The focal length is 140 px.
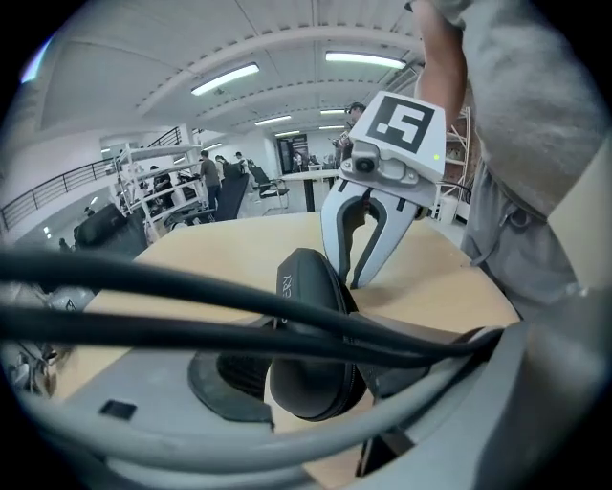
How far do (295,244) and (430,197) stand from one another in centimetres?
24.3

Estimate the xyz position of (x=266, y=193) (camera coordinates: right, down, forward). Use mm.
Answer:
(-831, -949, 2587)

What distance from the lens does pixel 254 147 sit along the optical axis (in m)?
4.969

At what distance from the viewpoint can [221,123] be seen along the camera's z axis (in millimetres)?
3424

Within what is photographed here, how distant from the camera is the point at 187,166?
2352 millimetres

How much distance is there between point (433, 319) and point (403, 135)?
20.3 cm

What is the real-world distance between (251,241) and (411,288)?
329mm

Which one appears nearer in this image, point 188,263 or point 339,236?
point 339,236

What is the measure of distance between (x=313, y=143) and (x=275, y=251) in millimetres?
6384

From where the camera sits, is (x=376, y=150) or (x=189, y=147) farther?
(x=189, y=147)

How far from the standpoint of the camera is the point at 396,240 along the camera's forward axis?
124mm

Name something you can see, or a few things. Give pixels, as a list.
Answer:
- case (312, 386)

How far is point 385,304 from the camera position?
16.2cm

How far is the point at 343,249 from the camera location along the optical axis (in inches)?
5.67

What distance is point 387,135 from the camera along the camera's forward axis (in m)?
0.110

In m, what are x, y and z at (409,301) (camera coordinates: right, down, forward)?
(0.128, 0.075, 0.158)

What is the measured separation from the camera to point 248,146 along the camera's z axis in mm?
4919
